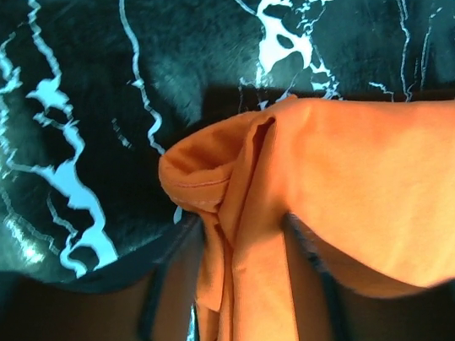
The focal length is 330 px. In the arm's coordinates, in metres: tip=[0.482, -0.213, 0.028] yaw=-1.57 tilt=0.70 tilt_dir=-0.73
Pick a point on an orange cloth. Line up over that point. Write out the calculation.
Orange cloth: at (401, 183)
Spot straight below the gripper: (241, 220)
Offset right in the picture ≈ 0.089 m
Offset up in the picture ≈ 0.007 m
Picture right, in the arm's axes = (cos(yaw), sin(yaw)) = (cos(-1.57), sin(-1.57)) = (0.001, -1.000)
Picture up, in the arm's axes = (-sin(yaw), cos(yaw)) = (1.000, 0.001)
Move = offset right × picture right + offset up × picture up = 0.089 × (0.001, -1.000) + 0.007 × (1.000, 0.001) = (0.007, -0.089) m
Goal = tip + move = (0.482, -0.213) + (0.007, -0.089) = (0.489, -0.302) m
Length of the move = √(0.007² + (-0.089)²) = 0.089 m
Lined up to begin with (within 0.02 m)? 0.089 ≥ 0.02, so no
